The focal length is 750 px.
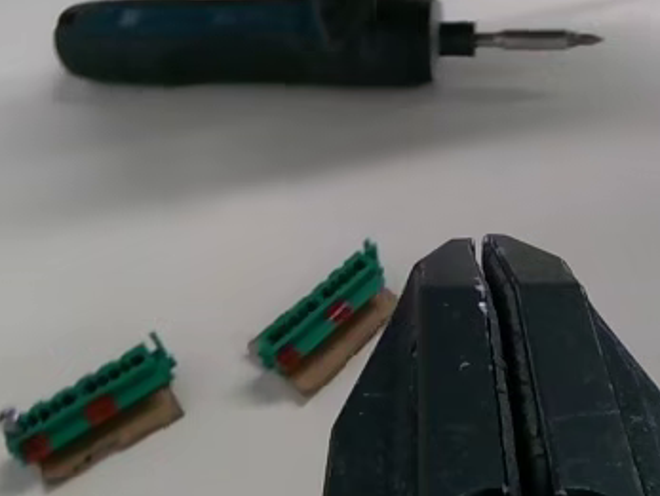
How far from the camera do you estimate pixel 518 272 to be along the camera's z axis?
79 millimetres

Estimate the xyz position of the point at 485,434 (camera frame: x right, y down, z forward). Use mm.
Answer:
(13, 16, 63)

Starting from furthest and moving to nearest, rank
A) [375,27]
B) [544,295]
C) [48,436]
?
[375,27] > [48,436] > [544,295]

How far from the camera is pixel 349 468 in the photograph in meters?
0.065

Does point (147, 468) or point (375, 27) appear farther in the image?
point (375, 27)

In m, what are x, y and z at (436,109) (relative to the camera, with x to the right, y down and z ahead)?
(0.042, -0.054, 0.285)

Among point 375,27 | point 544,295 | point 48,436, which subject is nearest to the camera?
point 544,295

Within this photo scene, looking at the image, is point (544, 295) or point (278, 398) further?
point (278, 398)

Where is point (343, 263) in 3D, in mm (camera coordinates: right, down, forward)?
(4, 4, 221)

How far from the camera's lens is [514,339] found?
0.231 ft

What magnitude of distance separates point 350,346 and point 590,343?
152 millimetres

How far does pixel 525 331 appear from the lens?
7.0 centimetres

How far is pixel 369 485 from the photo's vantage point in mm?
63

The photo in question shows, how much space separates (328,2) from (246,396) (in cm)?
13.6

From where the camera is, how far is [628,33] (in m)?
0.307

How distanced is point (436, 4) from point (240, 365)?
162 mm

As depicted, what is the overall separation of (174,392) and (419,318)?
0.527 ft

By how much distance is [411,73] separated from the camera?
0.956 feet

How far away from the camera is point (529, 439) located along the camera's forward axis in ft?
0.203

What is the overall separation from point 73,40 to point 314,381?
19.5cm

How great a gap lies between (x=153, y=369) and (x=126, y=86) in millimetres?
169

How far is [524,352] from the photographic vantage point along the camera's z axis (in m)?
0.068
